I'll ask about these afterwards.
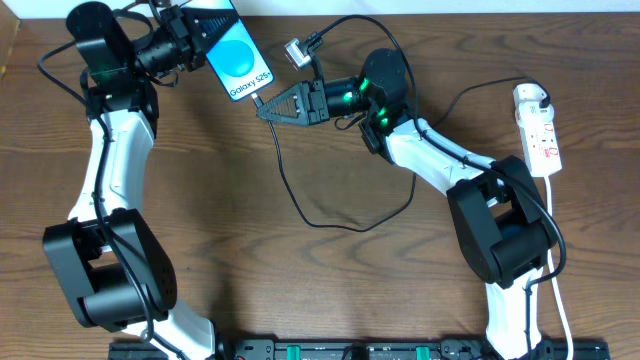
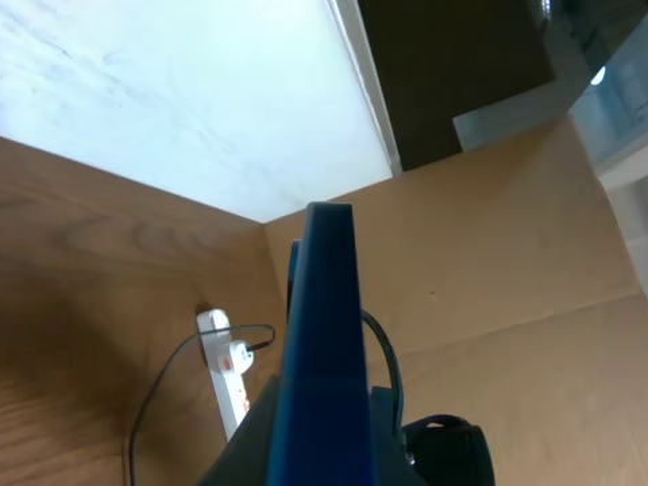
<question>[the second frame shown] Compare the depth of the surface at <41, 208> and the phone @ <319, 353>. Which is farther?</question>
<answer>The surface at <41, 208>.</answer>
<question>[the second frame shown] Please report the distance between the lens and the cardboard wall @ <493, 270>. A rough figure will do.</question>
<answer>Around 971mm.</answer>
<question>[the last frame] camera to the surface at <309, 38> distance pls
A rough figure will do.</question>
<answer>Around 436mm.</answer>
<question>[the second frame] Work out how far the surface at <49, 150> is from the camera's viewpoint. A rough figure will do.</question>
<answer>Around 505mm.</answer>
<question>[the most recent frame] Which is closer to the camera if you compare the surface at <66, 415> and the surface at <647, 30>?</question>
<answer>The surface at <66, 415>.</answer>
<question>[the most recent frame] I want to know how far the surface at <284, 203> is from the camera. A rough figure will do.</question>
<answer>Around 1018mm.</answer>
